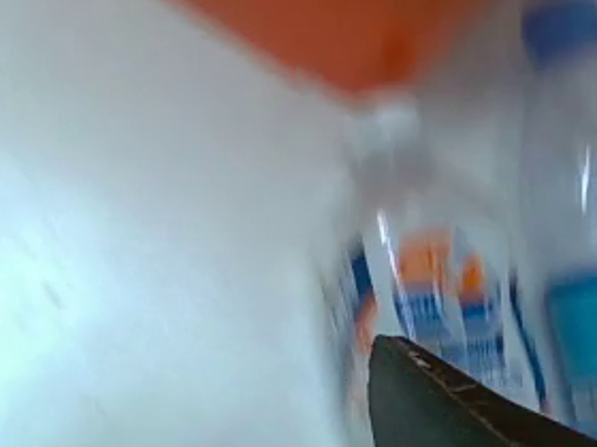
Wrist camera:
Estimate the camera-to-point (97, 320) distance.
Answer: 13.3 in
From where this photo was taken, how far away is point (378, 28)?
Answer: 12.5 in
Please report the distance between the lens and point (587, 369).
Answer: 13.1 in
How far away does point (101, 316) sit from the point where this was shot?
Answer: 13.4 in
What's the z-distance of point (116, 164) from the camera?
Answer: 14.1 in
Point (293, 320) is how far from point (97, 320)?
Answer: 3.2 in
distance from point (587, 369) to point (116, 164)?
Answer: 8.0 in
